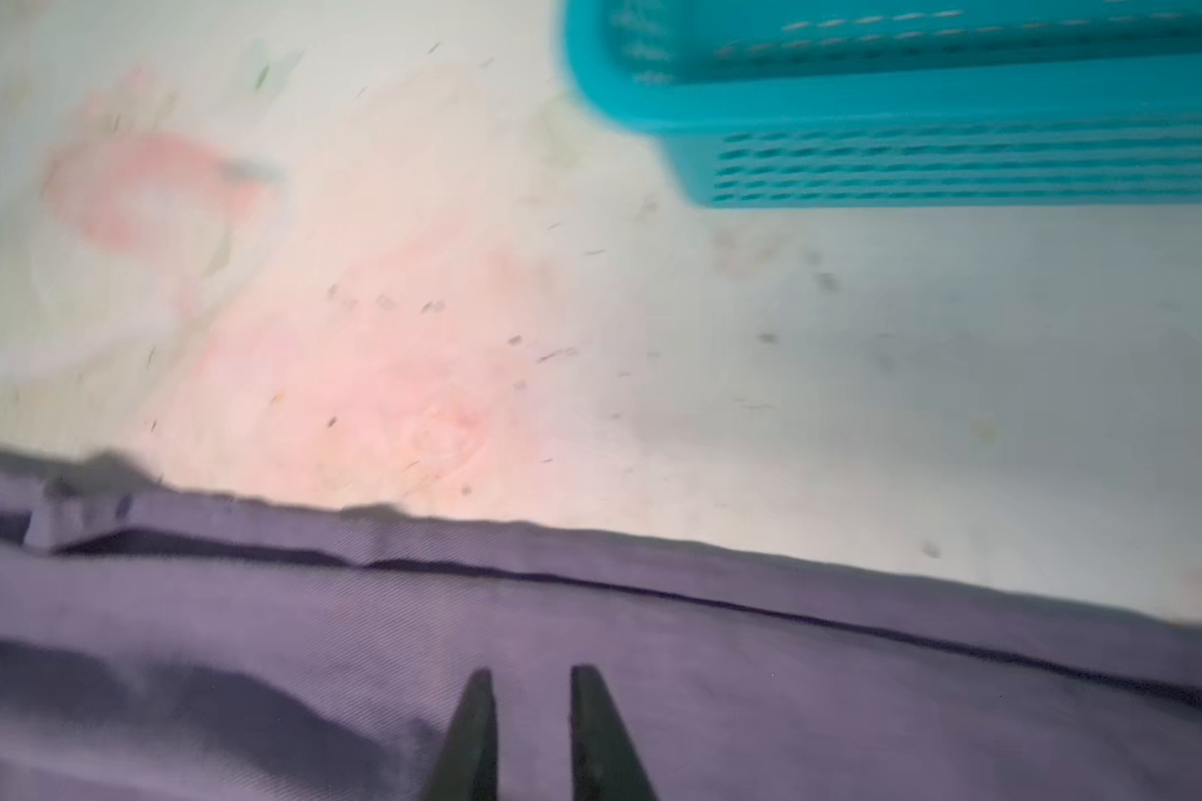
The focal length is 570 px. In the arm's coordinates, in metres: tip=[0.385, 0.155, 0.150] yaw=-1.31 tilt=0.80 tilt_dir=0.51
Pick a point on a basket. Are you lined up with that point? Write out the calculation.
Basket: at (895, 23)
Where the gripper would land if lowered vertically: (603, 614)
Error right in the image ≈ 0.144 m
Error up in the image ≈ 0.238 m
Image right, in the arm's axes = (cos(yaw), sin(yaw)) = (cos(-1.31), sin(-1.31)) = (0.258, -0.966)
Image up, in the arm's axes = (-sin(yaw), cos(yaw)) = (0.966, 0.258)
Move = error right × image right + error up × image up = 0.144 × (0.258, -0.966) + 0.238 × (0.966, 0.258) = (0.267, -0.078) m
Goal = tip + move = (0.385, 0.155) + (0.267, -0.078) = (0.652, 0.077) m
Distance to move = √(0.267² + (-0.078)²) = 0.278 m
Lined up (within 0.02 m)? 0.278 ≥ 0.02, so no
